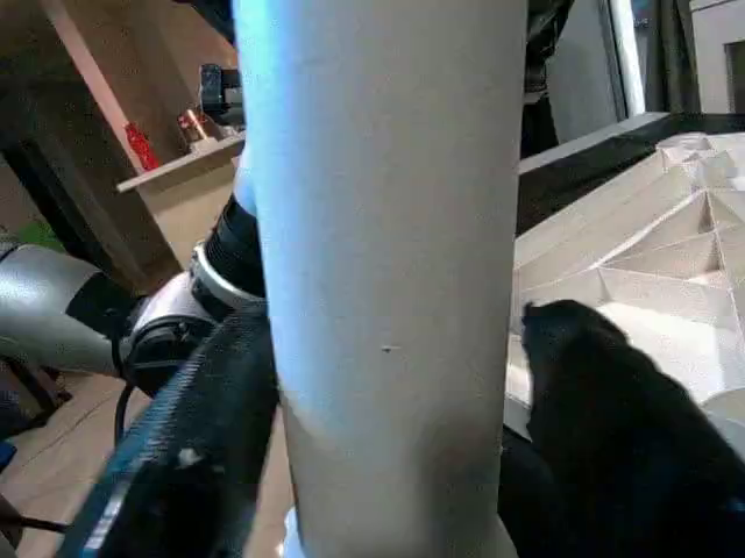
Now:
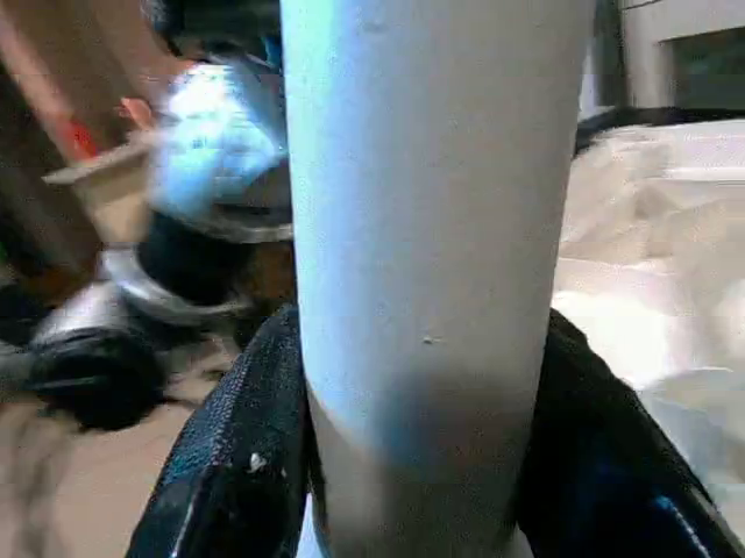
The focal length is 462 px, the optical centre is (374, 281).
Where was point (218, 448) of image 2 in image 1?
on the gripper
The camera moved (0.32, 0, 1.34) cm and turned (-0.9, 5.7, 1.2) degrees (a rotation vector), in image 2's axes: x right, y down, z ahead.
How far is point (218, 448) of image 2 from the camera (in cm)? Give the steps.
Same point in image 1: it moves with the camera, so can't triangulate
Depth ≈ 6.1 cm
